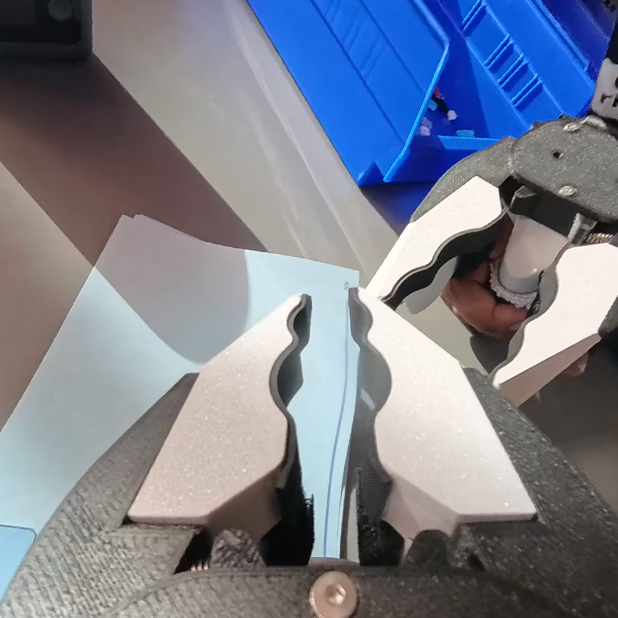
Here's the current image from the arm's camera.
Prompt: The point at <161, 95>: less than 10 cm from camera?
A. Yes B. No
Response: B

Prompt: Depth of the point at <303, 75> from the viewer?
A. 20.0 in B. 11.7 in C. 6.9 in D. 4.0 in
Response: B

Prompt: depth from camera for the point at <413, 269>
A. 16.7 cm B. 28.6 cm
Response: A

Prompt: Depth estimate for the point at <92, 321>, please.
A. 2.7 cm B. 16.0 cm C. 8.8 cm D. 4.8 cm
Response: B

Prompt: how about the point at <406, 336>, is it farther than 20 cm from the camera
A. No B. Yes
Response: A

